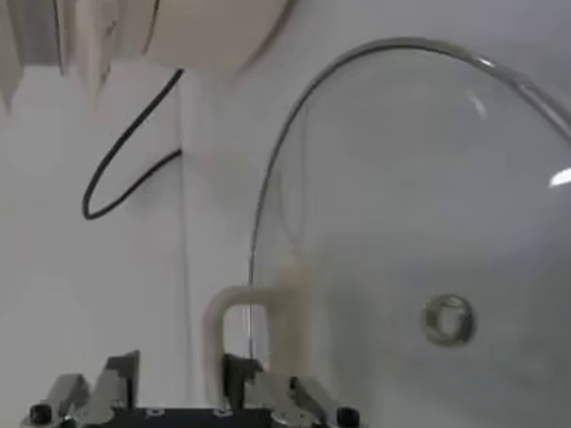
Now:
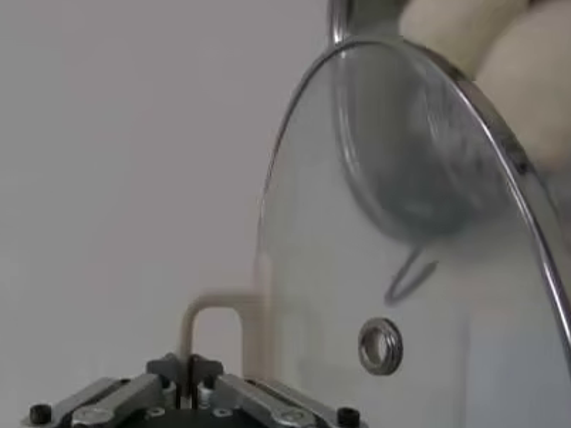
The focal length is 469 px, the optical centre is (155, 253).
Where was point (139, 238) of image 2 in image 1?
out of view
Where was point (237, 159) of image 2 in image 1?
out of view
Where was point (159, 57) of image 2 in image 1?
out of view
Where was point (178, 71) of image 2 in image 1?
out of view
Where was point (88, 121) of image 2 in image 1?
out of view
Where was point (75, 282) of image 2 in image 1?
out of view
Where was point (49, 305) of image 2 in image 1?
out of view
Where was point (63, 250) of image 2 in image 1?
out of view
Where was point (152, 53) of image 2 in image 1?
out of view
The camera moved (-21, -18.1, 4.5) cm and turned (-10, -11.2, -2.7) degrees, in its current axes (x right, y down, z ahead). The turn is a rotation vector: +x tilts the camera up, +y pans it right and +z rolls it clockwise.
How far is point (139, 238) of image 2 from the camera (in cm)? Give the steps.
In image 1: out of view, so can't triangulate
Estimated depth ≈ 52.3 cm
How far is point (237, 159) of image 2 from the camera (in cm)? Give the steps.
In image 1: out of view, so can't triangulate
Estimated depth ≈ 51.4 cm
